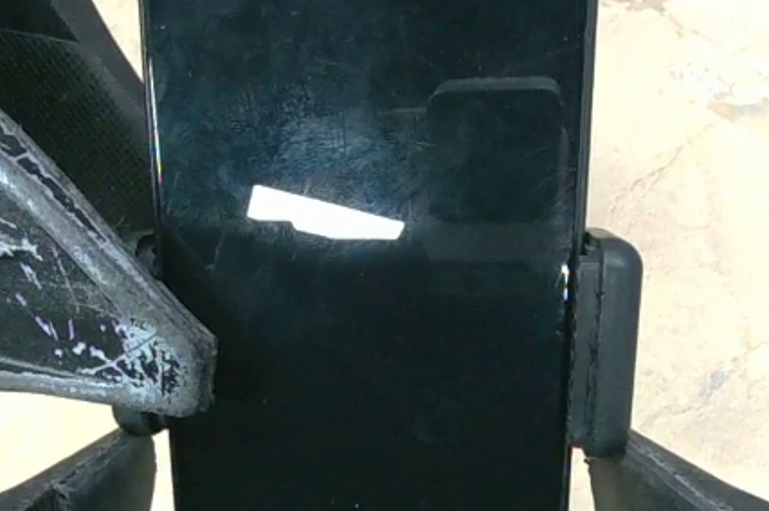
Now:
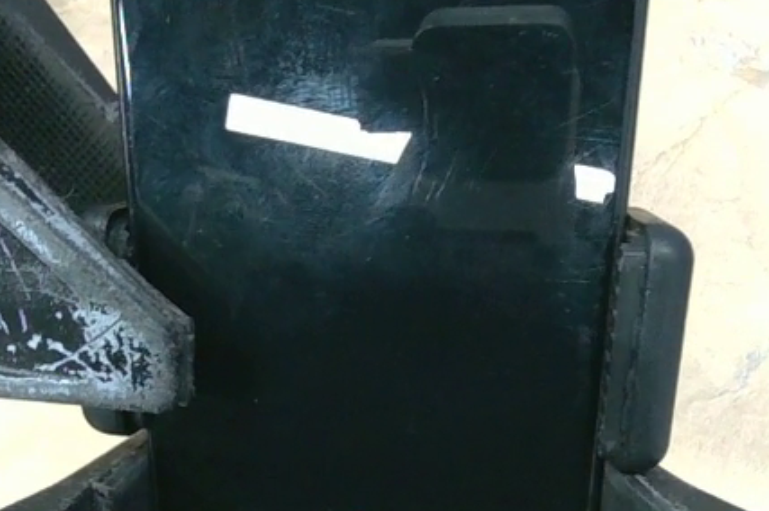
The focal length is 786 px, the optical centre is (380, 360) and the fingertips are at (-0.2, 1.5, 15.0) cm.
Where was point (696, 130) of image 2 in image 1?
[671, 159]
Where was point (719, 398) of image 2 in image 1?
[683, 414]
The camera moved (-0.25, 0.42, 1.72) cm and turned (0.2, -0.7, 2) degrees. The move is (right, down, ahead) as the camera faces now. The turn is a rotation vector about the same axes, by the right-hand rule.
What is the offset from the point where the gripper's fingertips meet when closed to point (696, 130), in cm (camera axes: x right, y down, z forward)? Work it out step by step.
Match in image 1: (671, 159)
Lens distortion: small
Corrected for the turn = (671, 159) rotated by (-0.2, 0.7, -2) degrees = (675, 151)
Shift in x = 675 - 696 = -21 px
Pixels from centre = 675 - 380 = 295 px
Depth = (focal length * move right - pixels from centre * move ahead) / shift = (786 * (-0.25) - 295 * 1.72) / (-21) = (-196.5 - 507.4) / (-21) = -703.9 / (-21) = 33.5 cm
Right of the camera ≈ 13.6 cm
Down from the camera ≈ -9.9 cm
From the fingertips = (right, down, depth) - fingertips = (13.6, -9.9, 33.5) - (-0.2, 1.5, 15.0) = (13.8, -11.4, 18.5) cm
Between the fingers? no
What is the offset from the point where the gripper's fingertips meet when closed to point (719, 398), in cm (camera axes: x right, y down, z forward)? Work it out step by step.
Match in image 1: (683, 414)
Lens distortion: small
Corrected for the turn = (683, 414) rotated by (-0.2, 0.7, -2) degrees = (696, 406)
Shift in x = 696 - 719 = -23 px
Pixels from centre = 696 - 380 = 316 px
Depth = (focal length * move right - pixels from centre * move ahead) / shift = (786 * (-0.25) - 316 * 1.72) / (-23) = (-196.5 - 543.52) / (-23) = -740.02 / (-23) = 32.2 cm
Right of the camera = (x - centre x) * depth / focal length = (719 - 380) * 32.2 / 786 = 13.9 cm
Down from the camera = (y - centre y) * depth / focal length = (398 - 360) * 32.2 / 786 = 1.6 cm
From the fingertips = (right, down, depth) - fingertips = (13.9, 1.6, 32.2) - (-0.2, 1.5, 15.0) = (14.1, 0.1, 17.2) cm
Between the fingers? no
